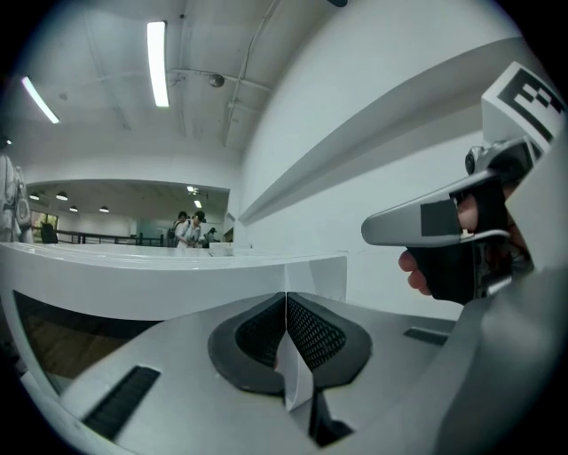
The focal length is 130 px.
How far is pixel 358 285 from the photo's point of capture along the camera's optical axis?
1.695 ft

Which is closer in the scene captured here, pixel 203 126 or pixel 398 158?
pixel 398 158

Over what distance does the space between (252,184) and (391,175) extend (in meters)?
1.476

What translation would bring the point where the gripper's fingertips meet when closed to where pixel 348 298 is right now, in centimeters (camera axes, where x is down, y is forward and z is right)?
(27.9, 44.1, 28.9)

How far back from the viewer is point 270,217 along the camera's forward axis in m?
1.440

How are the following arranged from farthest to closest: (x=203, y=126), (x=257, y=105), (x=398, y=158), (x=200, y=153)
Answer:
1. (x=200, y=153)
2. (x=203, y=126)
3. (x=257, y=105)
4. (x=398, y=158)

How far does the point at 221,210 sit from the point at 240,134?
3.390 metres

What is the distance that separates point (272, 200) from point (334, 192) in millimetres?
841

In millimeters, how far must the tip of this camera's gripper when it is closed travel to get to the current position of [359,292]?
557

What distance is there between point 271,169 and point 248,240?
1.504m

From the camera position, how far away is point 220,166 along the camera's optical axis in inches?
95.82

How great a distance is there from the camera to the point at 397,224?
77 mm

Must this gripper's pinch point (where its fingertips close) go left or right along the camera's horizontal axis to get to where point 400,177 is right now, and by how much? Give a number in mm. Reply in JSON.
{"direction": "right", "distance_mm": 411}

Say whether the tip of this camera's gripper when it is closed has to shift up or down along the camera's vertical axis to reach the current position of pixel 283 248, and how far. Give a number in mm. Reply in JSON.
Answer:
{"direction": "down", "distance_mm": 127}

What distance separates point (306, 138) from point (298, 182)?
0.359 metres

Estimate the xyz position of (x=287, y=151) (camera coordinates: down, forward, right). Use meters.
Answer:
(-0.504, 0.818, 0.020)

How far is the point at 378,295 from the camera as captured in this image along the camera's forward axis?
43.0 cm

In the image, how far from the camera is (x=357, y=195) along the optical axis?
0.550 metres

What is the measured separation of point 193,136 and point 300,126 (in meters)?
2.733

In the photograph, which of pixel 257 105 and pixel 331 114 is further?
pixel 257 105

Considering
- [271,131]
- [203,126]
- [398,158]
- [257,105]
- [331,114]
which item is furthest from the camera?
[203,126]

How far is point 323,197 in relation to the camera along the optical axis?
745 millimetres

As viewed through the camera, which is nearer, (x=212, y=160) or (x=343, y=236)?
(x=343, y=236)

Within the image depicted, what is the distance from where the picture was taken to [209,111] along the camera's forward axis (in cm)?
165.8

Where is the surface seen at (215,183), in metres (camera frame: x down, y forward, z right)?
(-0.860, 2.382, -1.366)

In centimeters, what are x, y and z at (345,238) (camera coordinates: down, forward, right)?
(5.3, 59.8, 28.6)

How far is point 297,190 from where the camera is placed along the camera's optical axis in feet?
3.239
